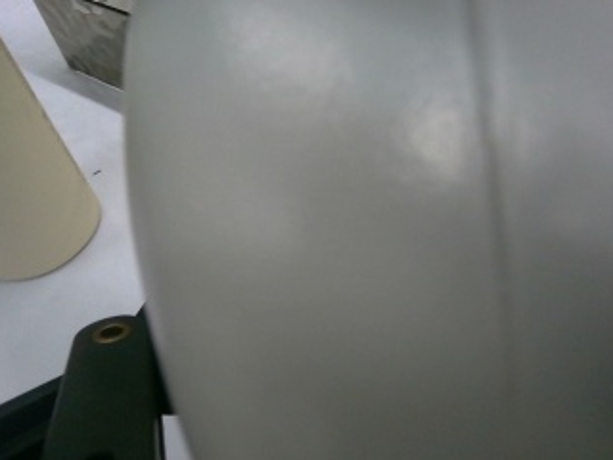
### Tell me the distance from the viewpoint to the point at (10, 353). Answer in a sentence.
The point at (10, 353) is at a depth of 8.5 inches.

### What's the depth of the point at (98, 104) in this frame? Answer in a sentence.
In camera coordinates, the point at (98, 104) has a depth of 13.0 inches.

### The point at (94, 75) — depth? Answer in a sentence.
The photo places the point at (94, 75) at a depth of 13.5 inches.

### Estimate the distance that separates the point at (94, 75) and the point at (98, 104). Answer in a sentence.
The direct distance between the point at (94, 75) and the point at (98, 104) works out to 1.2 inches.

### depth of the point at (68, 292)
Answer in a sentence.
From the viewpoint of this photo, the point at (68, 292) is 9.3 inches away.

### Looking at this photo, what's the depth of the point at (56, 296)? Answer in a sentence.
Looking through the camera, the point at (56, 296) is about 9.2 inches away.

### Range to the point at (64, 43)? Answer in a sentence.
The depth at the point at (64, 43) is 13.1 inches.

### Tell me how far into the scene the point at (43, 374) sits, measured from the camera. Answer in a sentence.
From the lens, the point at (43, 374) is about 8.2 inches away.

